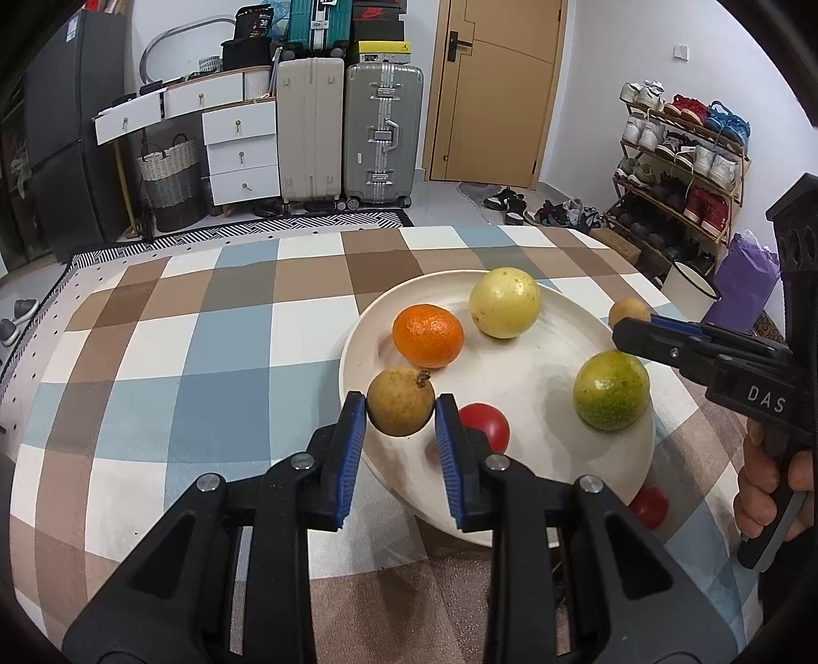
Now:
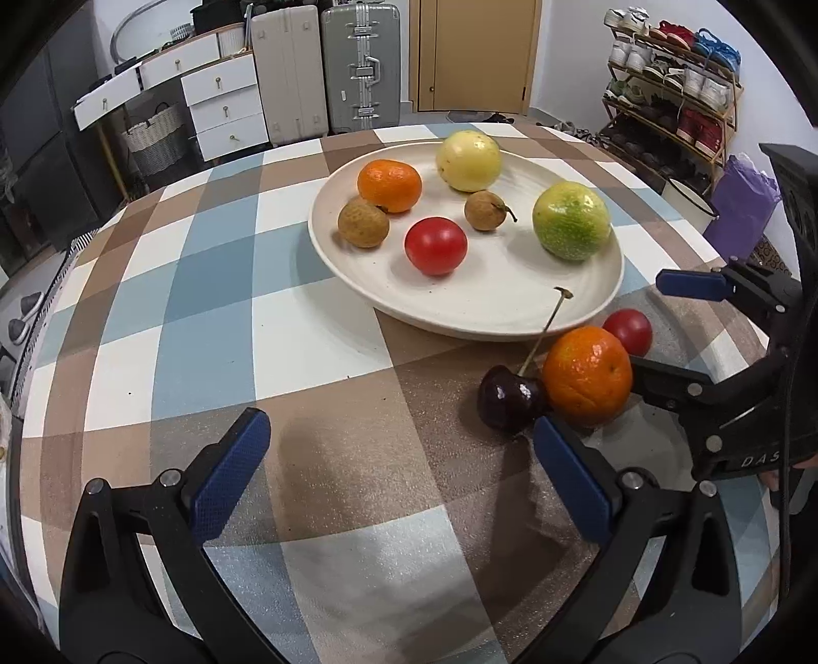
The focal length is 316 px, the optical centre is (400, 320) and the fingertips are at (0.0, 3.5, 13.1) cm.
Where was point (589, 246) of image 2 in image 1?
[626, 422]
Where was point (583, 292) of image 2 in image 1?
[613, 469]
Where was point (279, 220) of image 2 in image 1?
[298, 352]
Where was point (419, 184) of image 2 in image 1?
[460, 340]
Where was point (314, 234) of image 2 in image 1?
[343, 394]
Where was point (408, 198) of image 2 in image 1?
[447, 357]
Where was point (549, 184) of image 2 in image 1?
[585, 327]
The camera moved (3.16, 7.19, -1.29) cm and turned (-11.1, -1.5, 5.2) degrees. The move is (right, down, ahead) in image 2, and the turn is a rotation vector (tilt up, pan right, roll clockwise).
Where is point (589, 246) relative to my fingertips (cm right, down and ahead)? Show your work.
Same point in image 1: (626, 422)
Lens distortion: too large to triangulate
Depth ≈ 18.6 cm
Right of the camera ≈ 13.1 cm
Down from the camera ≈ -5.2 cm
From the fingertips = (right, down, depth) - fingertips = (13.1, -5.2, 18.6) - (0.0, 3.5, 13.1) = (13.1, -8.7, 5.5) cm
Between the fingers? no
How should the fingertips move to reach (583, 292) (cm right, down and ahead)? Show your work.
Same point in image 1: (613, 469)
Lens distortion: too large to triangulate
Depth ≈ 19.0 cm
Right of the camera ≈ 12.5 cm
Down from the camera ≈ -1.9 cm
From the fingertips = (right, down, depth) - fingertips = (12.5, -1.9, 19.0) - (0.0, 3.5, 13.1) = (12.5, -5.4, 5.9) cm
Between the fingers? no
